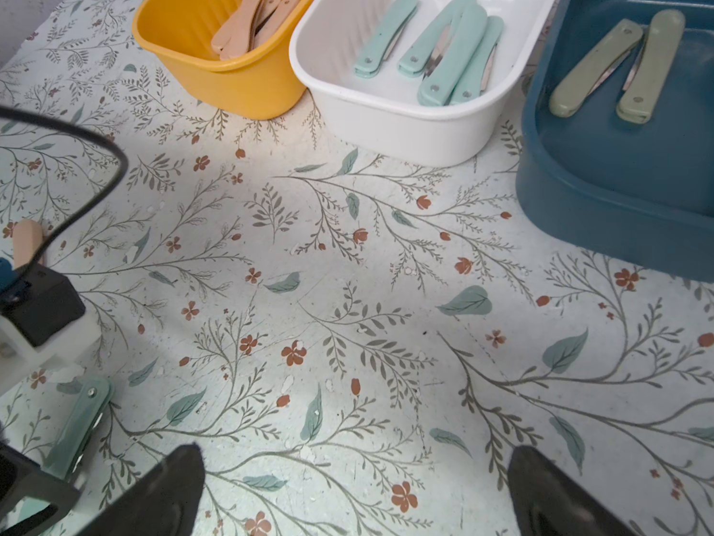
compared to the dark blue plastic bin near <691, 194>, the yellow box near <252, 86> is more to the left in this shot.
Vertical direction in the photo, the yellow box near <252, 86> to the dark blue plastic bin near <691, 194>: down.
